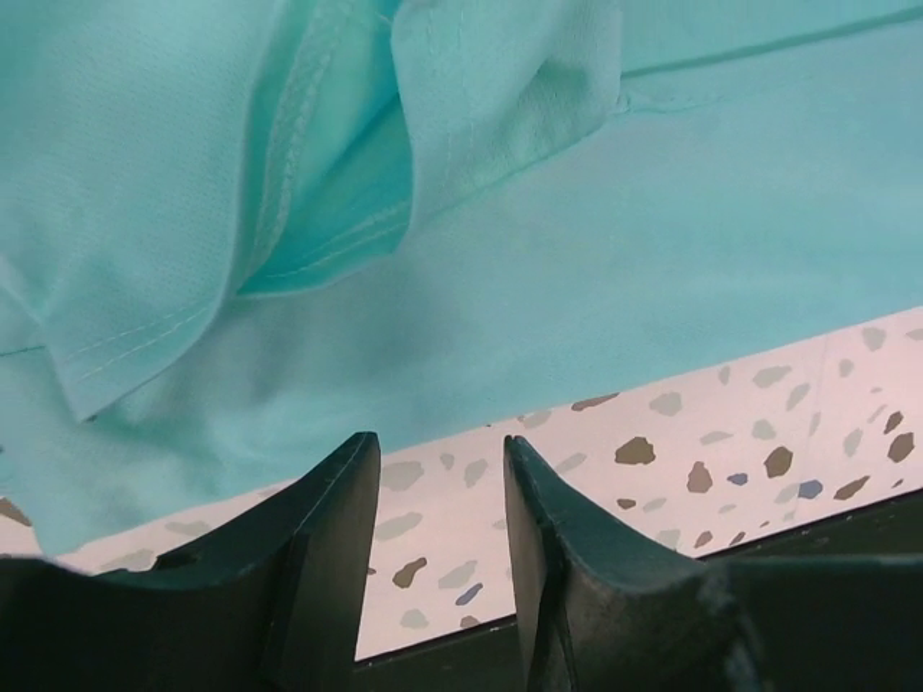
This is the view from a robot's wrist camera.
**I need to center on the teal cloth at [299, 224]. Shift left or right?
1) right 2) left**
2

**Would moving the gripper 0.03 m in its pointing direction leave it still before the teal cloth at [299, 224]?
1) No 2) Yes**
2

